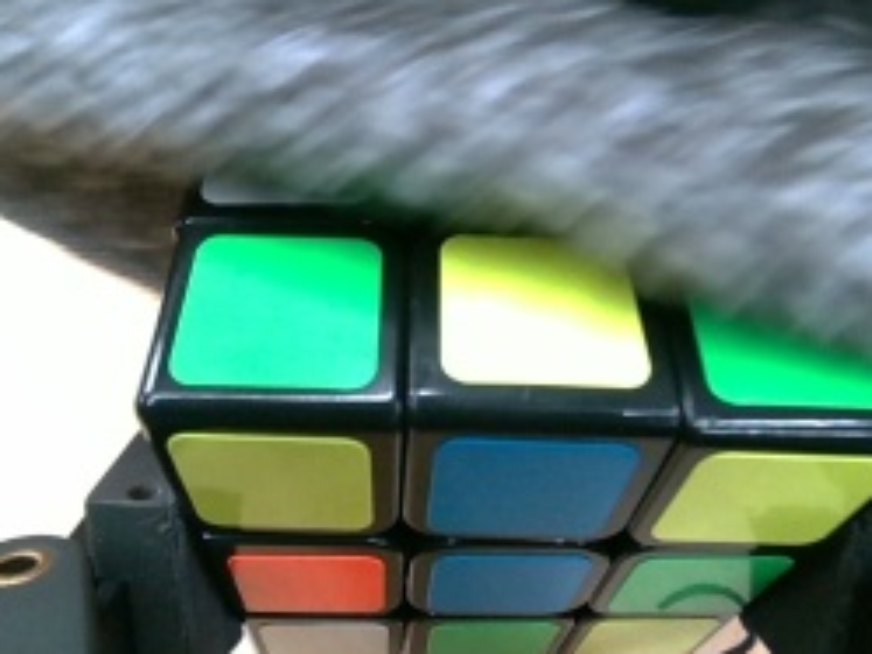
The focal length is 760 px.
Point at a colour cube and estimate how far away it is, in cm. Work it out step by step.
Location: (509, 466)
Endpoints: (142, 402), (842, 525)
Size in the image = sqrt((842 - 142)^2 + (525 - 402)^2) = 711 px
Real size: about 6.5 cm
Depth = focal length * real size / size in the image = 760 * 6.5 / 711 = 6.9 cm
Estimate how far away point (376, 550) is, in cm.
7.7
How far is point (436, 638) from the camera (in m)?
0.10
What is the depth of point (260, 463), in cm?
6.4
